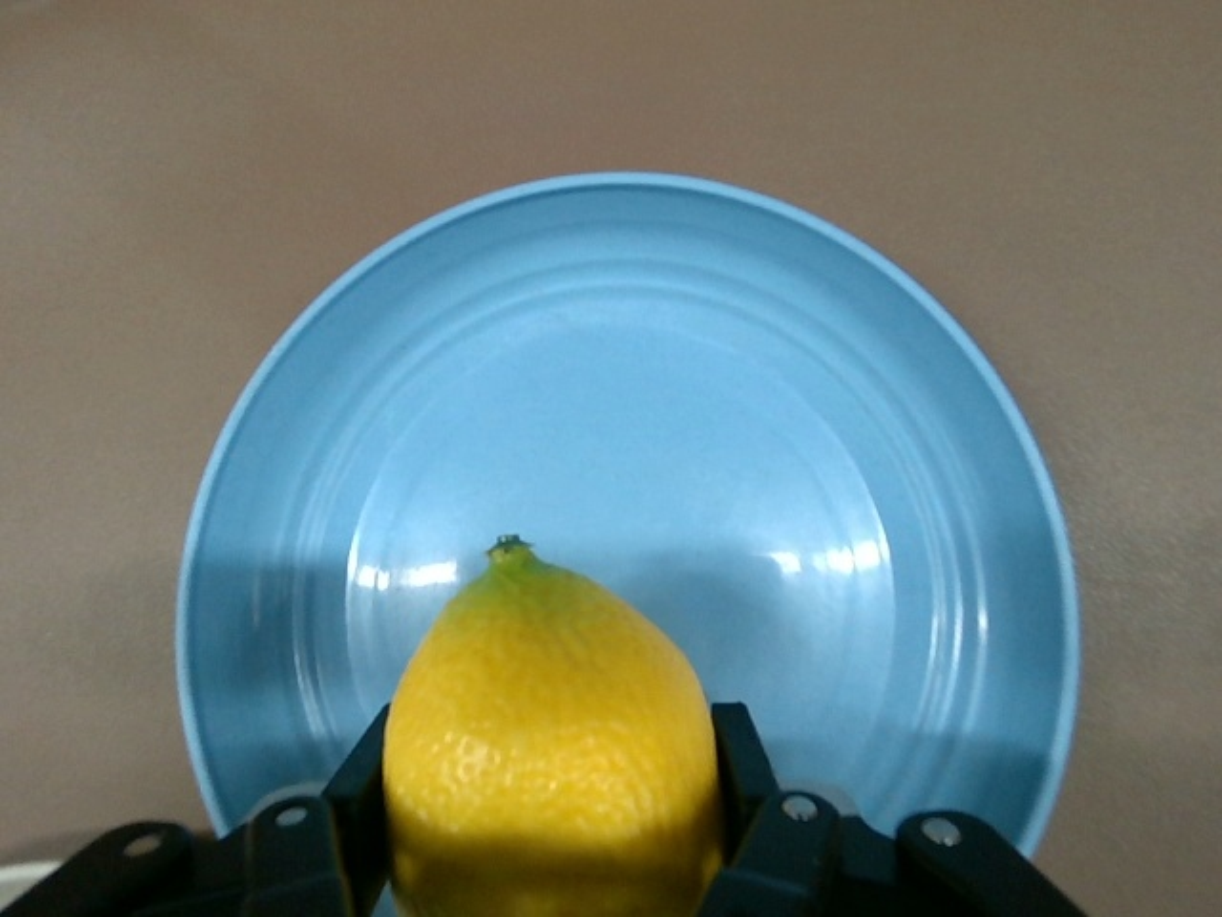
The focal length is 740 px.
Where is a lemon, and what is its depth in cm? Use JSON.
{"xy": [548, 759], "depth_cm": 11.5}
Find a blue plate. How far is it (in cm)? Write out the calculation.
Position in the image: (663, 377)
Edges: (198, 496), (1059, 518)
Apparent size = √((1059 − 198)² + (518 − 496)²) = 861 px
Real size ≈ 19.8 cm
Distance = focal length × real size ÷ apparent size = 740 × 19.8 ÷ 861 = 17.0 cm
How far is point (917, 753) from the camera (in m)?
0.162
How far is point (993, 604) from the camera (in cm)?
15.9
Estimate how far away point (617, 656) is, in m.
0.130
